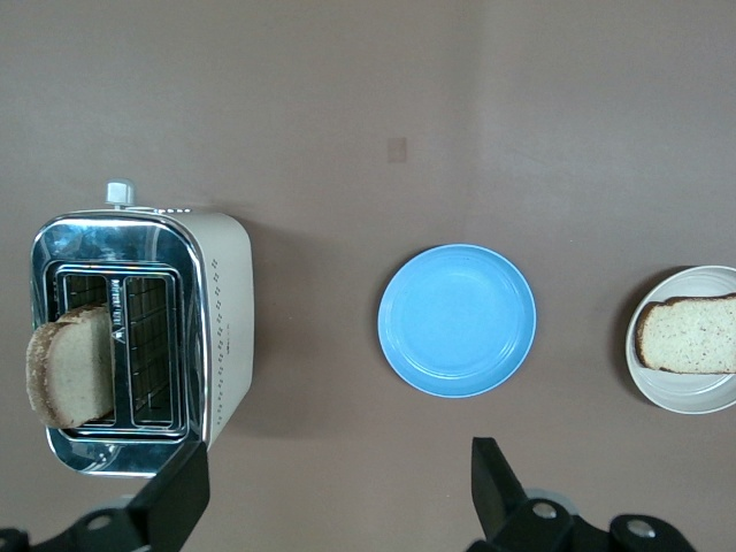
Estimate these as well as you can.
What translation, sideways and vertical only, points the jaws at the toaster at [169, 270] in inches? A rough figure will do. Positive means right and up. -6, 2
what's the side-to-side gap from the fingers to the plate at [455, 311]
(in inches) A rough figure will do. Count right as positive. 5
